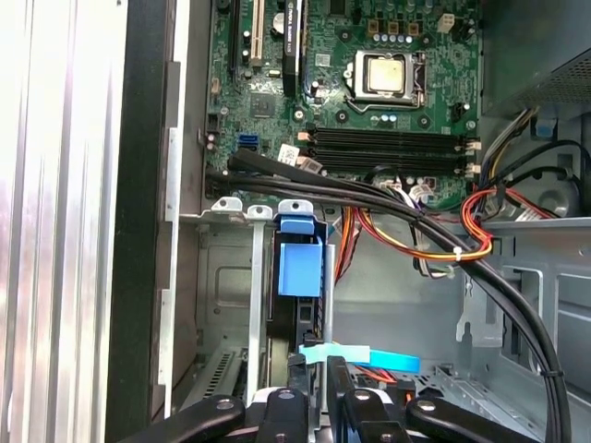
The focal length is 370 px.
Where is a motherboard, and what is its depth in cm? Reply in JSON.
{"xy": [339, 88], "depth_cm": 32.8}
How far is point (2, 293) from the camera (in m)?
0.328
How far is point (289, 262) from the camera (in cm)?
18.2
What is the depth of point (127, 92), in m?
0.164
